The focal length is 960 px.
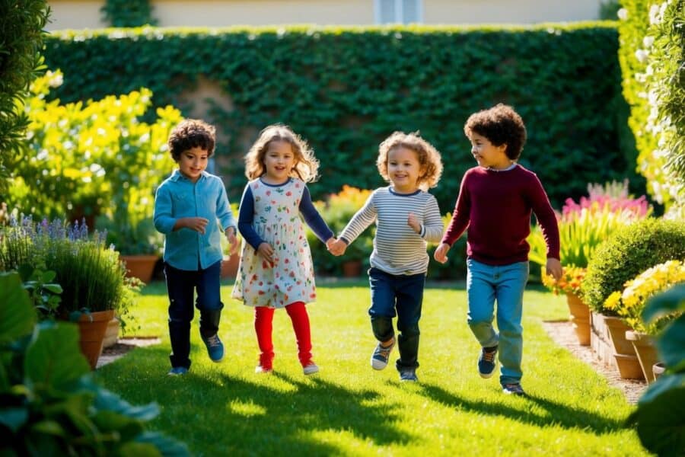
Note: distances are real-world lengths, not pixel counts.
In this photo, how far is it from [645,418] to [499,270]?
7.75ft

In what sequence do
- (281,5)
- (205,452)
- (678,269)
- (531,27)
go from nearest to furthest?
(205,452), (678,269), (531,27), (281,5)

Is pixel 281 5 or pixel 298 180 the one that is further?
pixel 281 5

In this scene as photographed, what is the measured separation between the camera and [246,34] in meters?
13.5

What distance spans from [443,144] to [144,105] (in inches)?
166

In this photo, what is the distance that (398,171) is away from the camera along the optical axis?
5480mm

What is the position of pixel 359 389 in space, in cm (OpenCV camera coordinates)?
(9, 85, 506)

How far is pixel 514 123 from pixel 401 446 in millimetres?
2075

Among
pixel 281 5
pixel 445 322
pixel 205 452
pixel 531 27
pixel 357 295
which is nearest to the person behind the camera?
pixel 205 452

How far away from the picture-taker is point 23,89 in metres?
5.59

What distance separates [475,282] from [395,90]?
28.5 feet

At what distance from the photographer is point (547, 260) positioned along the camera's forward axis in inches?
197

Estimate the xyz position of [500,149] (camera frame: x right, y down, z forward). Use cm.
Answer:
(85, -42, 514)

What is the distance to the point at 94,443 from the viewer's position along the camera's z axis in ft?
7.78

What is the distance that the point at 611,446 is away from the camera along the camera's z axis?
3900mm

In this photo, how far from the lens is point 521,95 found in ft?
44.1

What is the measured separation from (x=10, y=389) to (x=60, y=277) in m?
3.27

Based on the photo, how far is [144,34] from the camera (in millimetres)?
13617

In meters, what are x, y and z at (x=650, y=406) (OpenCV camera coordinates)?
(0.87, 0.50, 2.69)

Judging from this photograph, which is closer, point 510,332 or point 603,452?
point 603,452

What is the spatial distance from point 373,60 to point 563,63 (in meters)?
2.66

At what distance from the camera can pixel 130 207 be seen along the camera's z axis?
414 inches
